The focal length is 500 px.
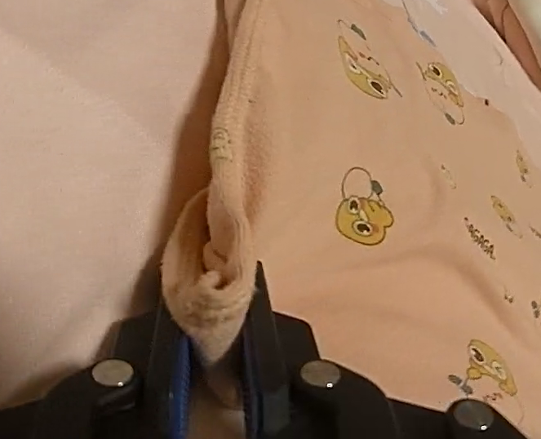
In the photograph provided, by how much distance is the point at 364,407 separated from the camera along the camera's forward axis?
0.243 ft

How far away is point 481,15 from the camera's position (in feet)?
1.831

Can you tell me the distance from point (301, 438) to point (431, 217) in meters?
0.133

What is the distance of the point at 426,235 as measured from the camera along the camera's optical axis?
0.180 m

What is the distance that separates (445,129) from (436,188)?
2.16 inches

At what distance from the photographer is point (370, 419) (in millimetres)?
72

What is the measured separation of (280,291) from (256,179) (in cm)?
3.0

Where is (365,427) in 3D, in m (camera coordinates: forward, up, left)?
(0.070, -0.031, -0.015)

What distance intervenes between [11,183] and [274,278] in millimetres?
69

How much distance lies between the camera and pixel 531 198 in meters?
0.299

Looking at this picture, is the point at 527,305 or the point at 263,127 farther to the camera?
the point at 527,305

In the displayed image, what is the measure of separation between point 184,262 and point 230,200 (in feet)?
0.058

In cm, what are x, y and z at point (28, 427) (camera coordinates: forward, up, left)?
(6.7, -3.4, 3.6)

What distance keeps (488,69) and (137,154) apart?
0.421 m

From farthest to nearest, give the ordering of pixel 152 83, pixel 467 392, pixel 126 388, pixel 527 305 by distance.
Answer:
pixel 527 305 → pixel 467 392 → pixel 152 83 → pixel 126 388

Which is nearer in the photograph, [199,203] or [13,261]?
[13,261]

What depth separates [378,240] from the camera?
0.162 metres

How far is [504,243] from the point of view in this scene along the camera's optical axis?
23.2cm

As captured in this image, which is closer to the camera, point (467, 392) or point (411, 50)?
point (467, 392)

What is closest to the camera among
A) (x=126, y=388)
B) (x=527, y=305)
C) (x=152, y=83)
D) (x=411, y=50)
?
(x=126, y=388)

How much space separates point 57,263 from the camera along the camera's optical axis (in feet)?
0.308

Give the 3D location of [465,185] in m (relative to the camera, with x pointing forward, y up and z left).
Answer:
(0.227, 0.014, -0.093)

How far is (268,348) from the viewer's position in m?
0.090
